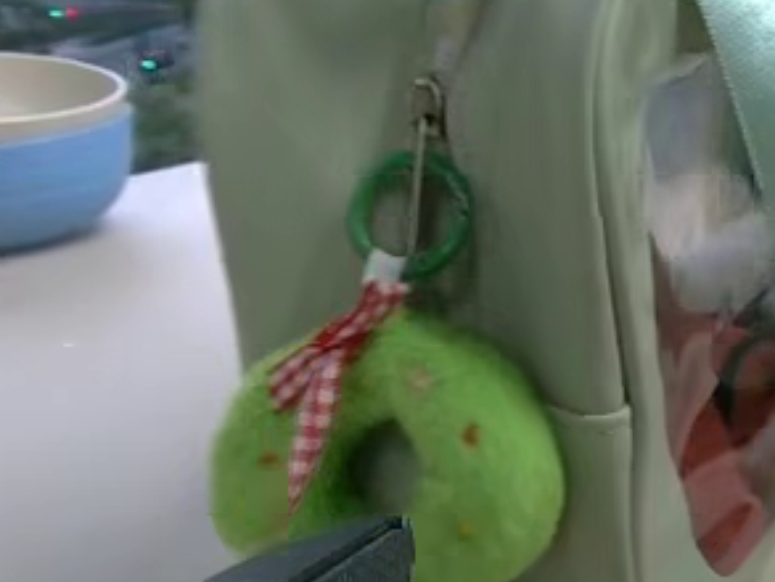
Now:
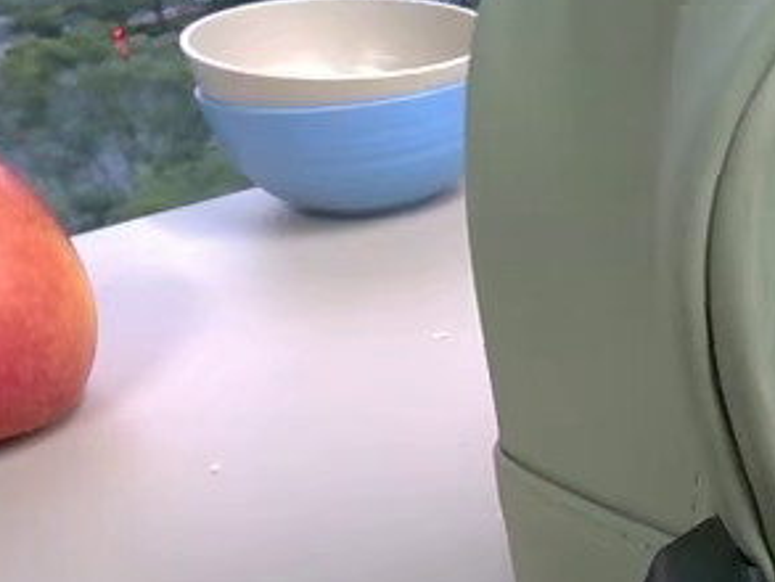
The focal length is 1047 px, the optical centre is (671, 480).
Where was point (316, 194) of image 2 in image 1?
out of view
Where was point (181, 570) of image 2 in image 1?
out of view
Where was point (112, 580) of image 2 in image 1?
out of view
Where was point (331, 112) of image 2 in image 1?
out of view
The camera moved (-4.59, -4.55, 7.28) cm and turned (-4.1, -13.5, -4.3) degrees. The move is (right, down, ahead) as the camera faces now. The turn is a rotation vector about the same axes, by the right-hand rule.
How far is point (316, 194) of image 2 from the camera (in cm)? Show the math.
Match in image 1: out of view, so can't triangulate
Depth: about 44.5 cm
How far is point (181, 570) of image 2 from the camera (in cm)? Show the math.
Match in image 1: out of view, so can't triangulate
Depth: about 26.5 cm
